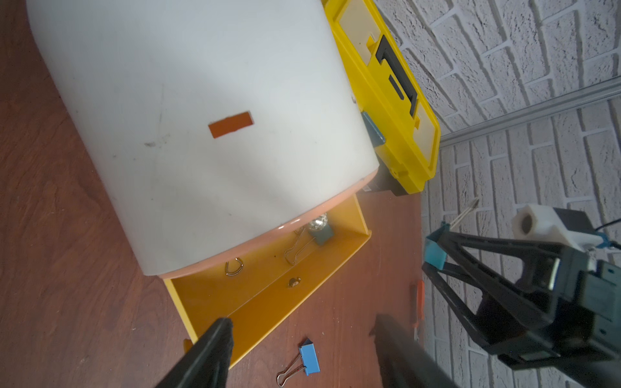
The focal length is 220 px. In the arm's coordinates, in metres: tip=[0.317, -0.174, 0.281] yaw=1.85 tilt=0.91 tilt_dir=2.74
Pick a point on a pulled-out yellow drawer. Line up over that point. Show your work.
Pulled-out yellow drawer: pixel (253, 296)
Where the gripper would land: (184, 269)
Offset right in the image ≈ 0.054 m
Offset up in the image ≈ -0.024 m
Image right, in the arm's axes = (cos(yaw), sin(yaw)) = (cos(1.85), sin(1.85)) = (-0.276, 0.961)
Image up, in the arm's axes = (-sin(yaw), cos(yaw)) = (-0.961, -0.276)
Move = offset right × image right + offset up × image up = 0.054 × (-0.276, 0.961) + (-0.024) × (-0.961, -0.276) = (0.008, 0.059) m
New position = tip + move = (0.317, -0.174) + (0.008, 0.059) = (0.325, -0.115) m
Distance to move = √(0.008² + 0.059²) = 0.060 m
Lined up before the move (within 0.02 m)? 0.060 ≥ 0.02, so no
